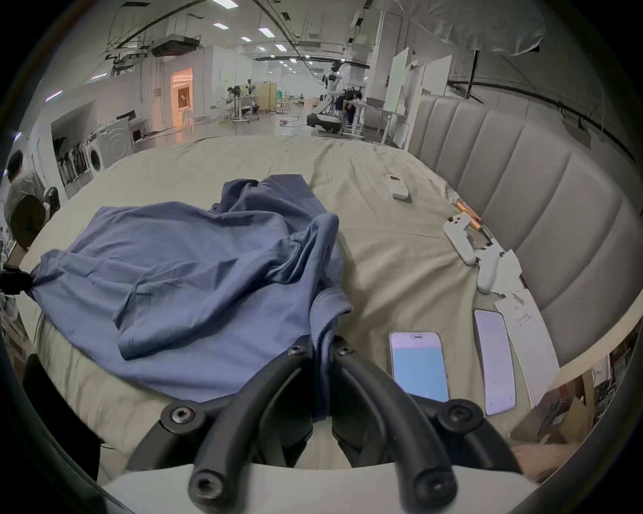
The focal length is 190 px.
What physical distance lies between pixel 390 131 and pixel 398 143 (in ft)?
2.190

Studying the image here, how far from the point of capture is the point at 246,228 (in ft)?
0.805

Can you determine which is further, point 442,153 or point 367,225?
point 442,153

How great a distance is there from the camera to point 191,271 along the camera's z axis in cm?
18.8

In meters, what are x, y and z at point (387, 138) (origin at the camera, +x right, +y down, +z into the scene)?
(1.443, -2.621, 3.509)

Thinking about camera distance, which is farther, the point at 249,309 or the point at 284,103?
the point at 284,103

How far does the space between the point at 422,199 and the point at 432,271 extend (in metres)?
0.266

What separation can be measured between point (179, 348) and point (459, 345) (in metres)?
0.321

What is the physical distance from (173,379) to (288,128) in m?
4.506

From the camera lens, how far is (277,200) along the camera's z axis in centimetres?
27.4

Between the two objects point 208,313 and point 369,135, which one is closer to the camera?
point 208,313

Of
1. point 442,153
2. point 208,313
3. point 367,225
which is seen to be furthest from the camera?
point 442,153

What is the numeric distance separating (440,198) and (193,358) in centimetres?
63.8

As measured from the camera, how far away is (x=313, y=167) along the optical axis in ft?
1.611

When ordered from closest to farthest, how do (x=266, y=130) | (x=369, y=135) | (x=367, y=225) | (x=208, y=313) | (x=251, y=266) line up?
(x=208, y=313) < (x=251, y=266) < (x=367, y=225) < (x=266, y=130) < (x=369, y=135)

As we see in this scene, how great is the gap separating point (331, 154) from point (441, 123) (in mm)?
483

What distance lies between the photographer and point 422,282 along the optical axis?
9.85 inches

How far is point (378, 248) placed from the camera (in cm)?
29.1

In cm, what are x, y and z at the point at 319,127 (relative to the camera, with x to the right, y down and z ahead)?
(-3.6, -257.6, 320.8)

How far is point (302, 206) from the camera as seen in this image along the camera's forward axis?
12.07 inches

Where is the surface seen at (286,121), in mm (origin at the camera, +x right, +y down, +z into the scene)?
(-888, -3449, 3994)

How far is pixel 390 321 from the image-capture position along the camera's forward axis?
0.206 m

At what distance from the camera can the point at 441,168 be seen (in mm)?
592
